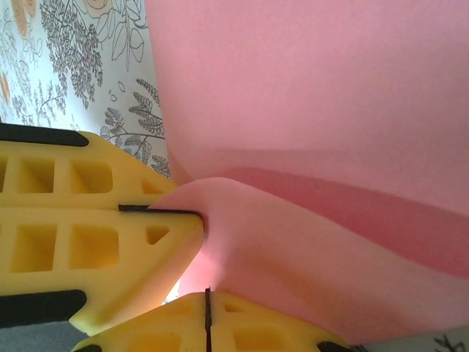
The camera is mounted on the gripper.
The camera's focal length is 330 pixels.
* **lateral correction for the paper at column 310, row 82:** Right
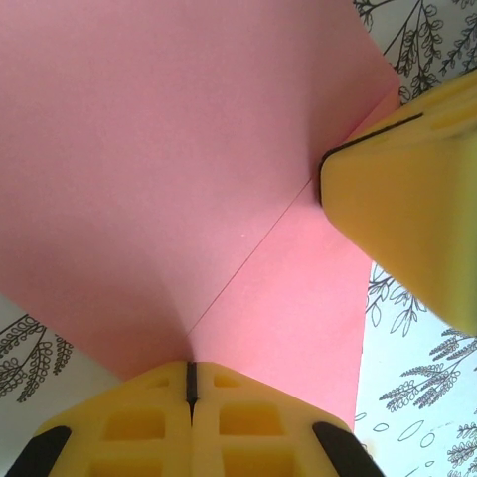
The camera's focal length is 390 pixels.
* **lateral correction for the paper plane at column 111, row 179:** Left
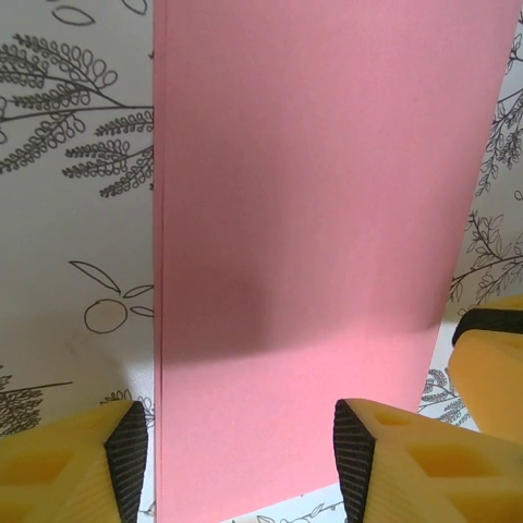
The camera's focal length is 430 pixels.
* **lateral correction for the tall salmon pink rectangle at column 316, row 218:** Right
